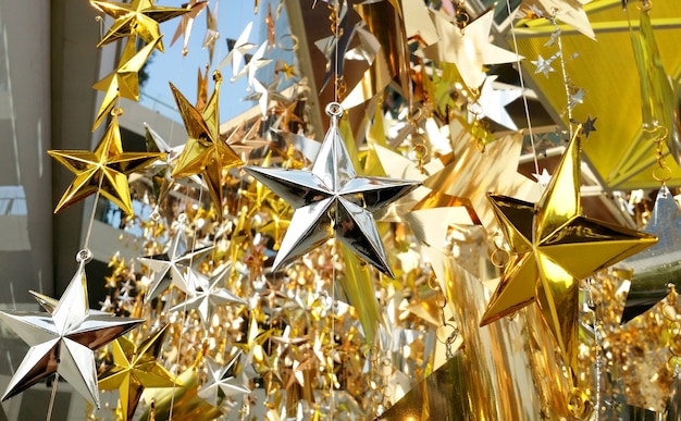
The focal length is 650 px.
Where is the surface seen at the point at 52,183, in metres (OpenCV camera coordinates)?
(-1.38, -0.13, 3.10)

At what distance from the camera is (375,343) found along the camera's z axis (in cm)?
152

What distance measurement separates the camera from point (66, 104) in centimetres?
272

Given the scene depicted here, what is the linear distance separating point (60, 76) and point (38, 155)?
377mm

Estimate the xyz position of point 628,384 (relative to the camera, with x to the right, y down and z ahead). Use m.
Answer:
(1.59, 0.96, 3.57)

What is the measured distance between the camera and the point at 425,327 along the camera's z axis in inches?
79.7

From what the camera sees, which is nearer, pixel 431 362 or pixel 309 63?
pixel 431 362

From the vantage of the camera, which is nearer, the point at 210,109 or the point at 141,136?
the point at 210,109

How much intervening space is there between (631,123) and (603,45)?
7.5 inches

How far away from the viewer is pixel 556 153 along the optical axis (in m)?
2.69

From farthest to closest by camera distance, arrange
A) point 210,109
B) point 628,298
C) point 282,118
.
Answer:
point 282,118, point 210,109, point 628,298

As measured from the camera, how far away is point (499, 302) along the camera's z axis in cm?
64

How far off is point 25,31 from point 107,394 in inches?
82.9

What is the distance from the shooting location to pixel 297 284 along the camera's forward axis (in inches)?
92.4

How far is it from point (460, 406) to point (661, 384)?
2.41 meters

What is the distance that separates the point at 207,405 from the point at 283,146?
841 millimetres

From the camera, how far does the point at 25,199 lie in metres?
2.71

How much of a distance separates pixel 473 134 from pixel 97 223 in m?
3.06

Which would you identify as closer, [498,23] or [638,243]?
[638,243]

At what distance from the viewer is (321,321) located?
215 cm

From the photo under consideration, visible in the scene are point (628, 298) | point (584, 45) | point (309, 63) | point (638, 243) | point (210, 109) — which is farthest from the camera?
point (309, 63)

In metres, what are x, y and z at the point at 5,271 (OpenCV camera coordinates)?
(-1.37, 0.25, 2.65)

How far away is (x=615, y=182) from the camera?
157 centimetres
